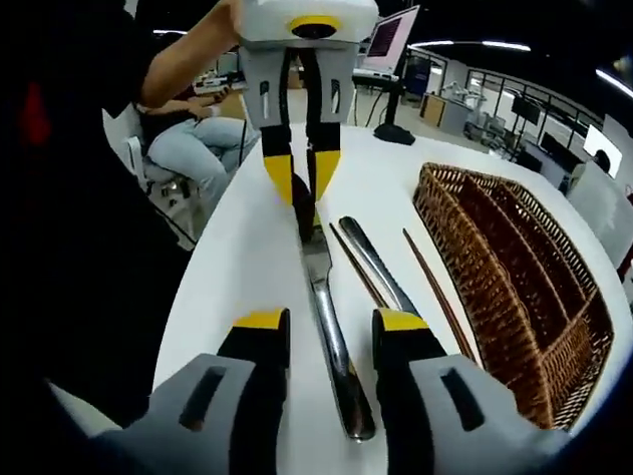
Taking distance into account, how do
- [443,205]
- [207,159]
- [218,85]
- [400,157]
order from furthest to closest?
[218,85]
[207,159]
[400,157]
[443,205]

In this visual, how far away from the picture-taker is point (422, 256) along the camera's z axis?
0.633 feet

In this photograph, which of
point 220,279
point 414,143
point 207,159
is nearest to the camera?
point 220,279

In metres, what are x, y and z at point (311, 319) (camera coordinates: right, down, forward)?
(-0.004, 0.057, 0.141)

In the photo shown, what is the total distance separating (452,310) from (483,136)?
16.456 feet

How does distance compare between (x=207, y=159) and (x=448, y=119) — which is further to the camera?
(x=448, y=119)

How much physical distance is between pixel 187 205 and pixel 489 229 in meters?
1.580

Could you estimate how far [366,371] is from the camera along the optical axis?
11.4cm

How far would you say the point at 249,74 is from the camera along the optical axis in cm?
10.2

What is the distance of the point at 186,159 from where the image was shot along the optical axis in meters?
0.791

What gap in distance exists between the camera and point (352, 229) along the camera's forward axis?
21.1 cm

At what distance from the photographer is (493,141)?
296.4 cm

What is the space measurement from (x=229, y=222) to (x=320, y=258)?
101 mm

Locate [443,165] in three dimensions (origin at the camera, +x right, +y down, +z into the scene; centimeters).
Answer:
(16.8, -9.3, 23.4)

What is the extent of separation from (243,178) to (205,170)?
27.39 inches

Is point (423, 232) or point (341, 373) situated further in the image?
point (423, 232)

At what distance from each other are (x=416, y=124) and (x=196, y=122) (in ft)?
13.092

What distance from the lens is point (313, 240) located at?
0.194m

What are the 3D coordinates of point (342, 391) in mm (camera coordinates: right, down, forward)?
(14, 93, 102)

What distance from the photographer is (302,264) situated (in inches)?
7.00

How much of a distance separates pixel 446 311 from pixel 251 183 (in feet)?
0.860

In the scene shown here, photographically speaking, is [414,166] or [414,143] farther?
[414,143]

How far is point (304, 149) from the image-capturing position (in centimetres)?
36.1
